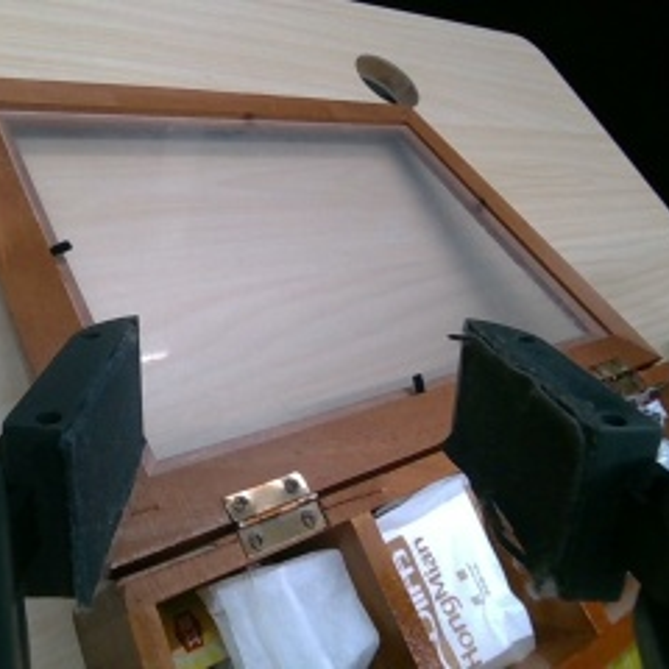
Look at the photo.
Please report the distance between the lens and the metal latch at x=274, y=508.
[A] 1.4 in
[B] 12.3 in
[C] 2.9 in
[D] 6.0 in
[D] 6.0 in
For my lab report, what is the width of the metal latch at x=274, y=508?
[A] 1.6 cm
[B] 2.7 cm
[A] 1.6 cm
